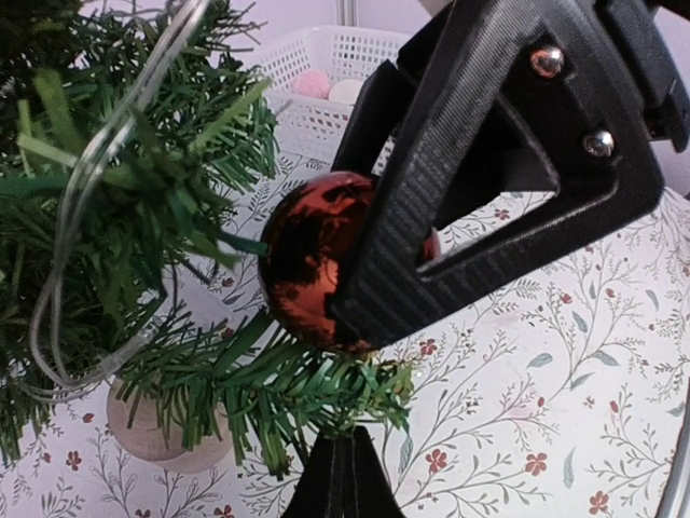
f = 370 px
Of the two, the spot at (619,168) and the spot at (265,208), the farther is the spot at (265,208).
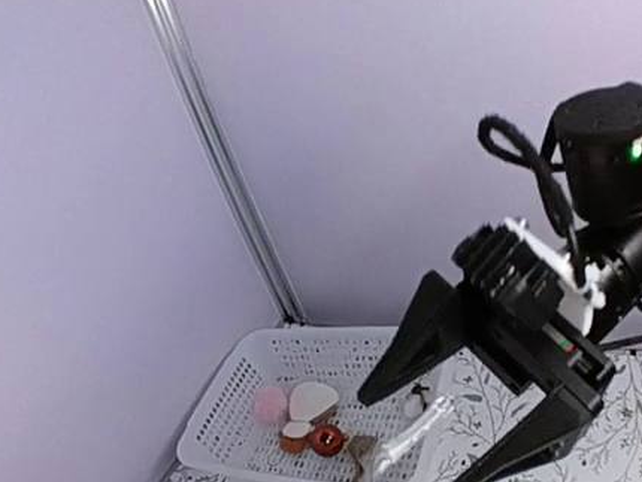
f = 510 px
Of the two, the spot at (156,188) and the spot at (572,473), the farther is the spot at (156,188).
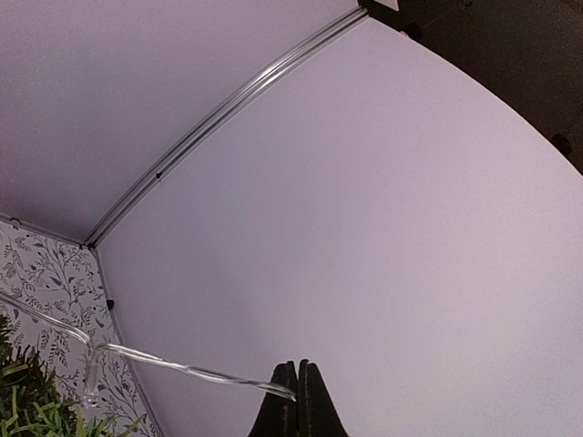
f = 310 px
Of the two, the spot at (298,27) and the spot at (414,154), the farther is the spot at (298,27).
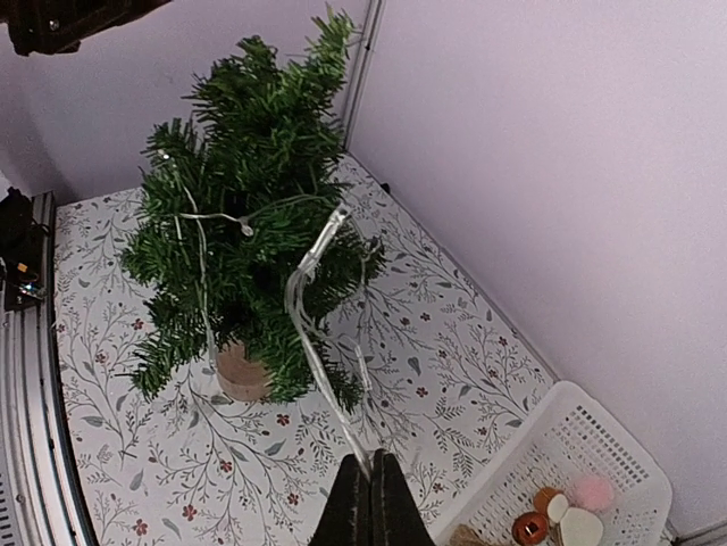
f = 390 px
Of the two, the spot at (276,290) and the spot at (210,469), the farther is the spot at (210,469).
